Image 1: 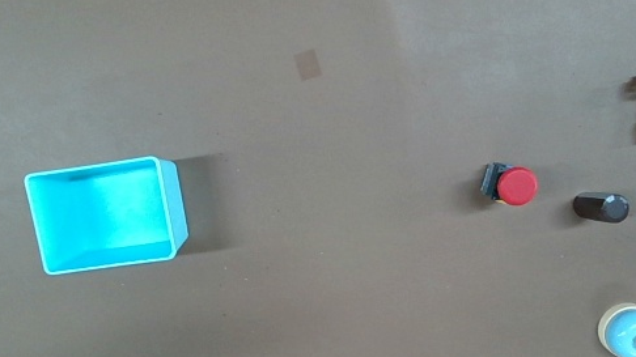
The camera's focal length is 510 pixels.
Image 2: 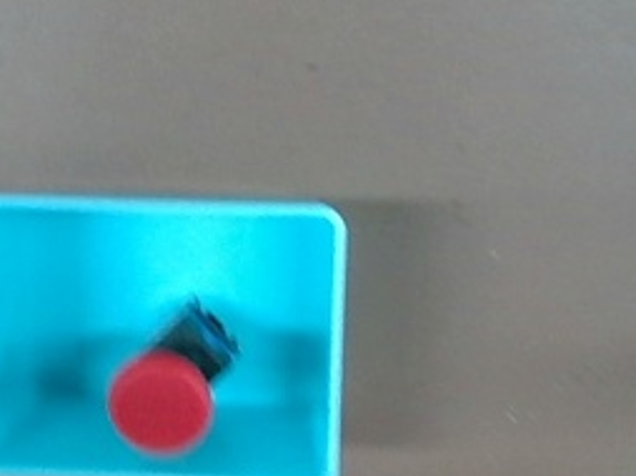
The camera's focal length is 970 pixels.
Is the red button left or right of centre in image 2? left
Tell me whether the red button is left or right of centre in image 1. right
